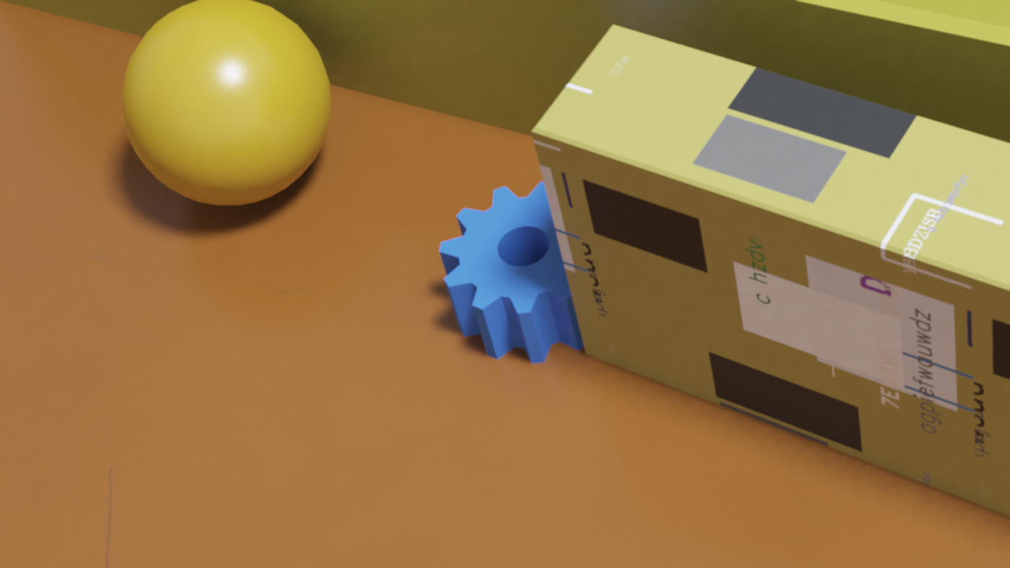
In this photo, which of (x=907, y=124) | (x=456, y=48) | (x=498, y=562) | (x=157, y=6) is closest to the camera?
(x=907, y=124)

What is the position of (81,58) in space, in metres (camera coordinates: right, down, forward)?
(-0.129, -0.068, 0.657)

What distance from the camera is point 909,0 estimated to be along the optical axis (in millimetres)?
606

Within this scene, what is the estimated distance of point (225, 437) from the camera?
0.554 metres

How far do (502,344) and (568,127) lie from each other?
86mm

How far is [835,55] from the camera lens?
0.519m

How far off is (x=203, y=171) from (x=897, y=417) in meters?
0.197

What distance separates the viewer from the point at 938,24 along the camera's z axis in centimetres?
49.7

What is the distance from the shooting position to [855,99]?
47.4cm

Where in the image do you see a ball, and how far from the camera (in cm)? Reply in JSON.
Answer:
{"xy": [226, 101], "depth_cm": 56.4}

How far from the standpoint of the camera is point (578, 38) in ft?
1.836

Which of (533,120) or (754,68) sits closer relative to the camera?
(754,68)

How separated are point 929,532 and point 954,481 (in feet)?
0.043

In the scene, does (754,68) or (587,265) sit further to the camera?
(587,265)

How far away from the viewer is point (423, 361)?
21.97 inches

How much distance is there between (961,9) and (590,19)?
0.380 ft

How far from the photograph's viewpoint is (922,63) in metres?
0.507

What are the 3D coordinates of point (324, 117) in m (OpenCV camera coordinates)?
(-0.049, -0.045, 0.585)
